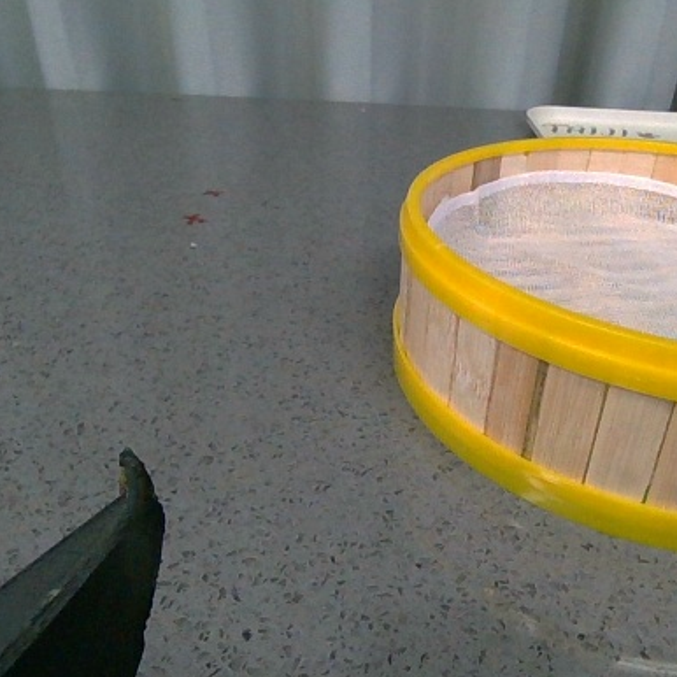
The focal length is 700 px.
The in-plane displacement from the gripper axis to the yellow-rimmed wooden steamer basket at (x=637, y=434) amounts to 0.062 m right and 0.046 m down.
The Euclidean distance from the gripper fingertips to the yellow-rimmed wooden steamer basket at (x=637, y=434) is 0.112 m.
